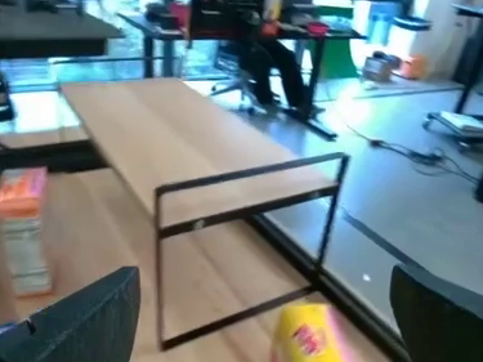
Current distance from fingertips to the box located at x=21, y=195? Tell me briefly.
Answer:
Looks like 37.1 cm.
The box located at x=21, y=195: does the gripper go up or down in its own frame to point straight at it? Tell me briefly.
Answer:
It's down.
